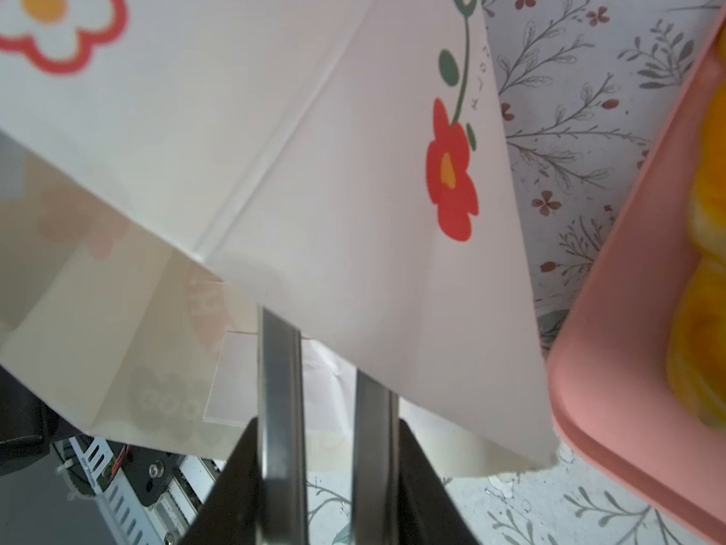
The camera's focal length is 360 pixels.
Along the viewing direction, how far away is the paper bag seen at <249, 79> in centimetres? -> Around 5.8 centimetres
what's the side-to-side gap from the fingers to the paper bag seen at <249, 79>
Measure in centimetres. -> 1.2 centimetres to the left
in my own camera frame should I move up or down so I'm pointing straight at the paper bag seen at <249, 79> -> Up
